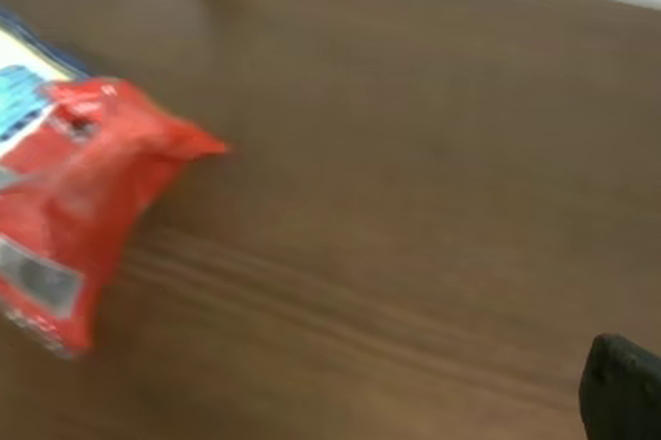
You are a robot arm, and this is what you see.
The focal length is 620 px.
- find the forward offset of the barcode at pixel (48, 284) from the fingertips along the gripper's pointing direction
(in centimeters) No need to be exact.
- Approx. 14 centimeters.
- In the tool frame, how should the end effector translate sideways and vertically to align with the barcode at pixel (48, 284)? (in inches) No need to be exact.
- 4 inches left, 4 inches down.
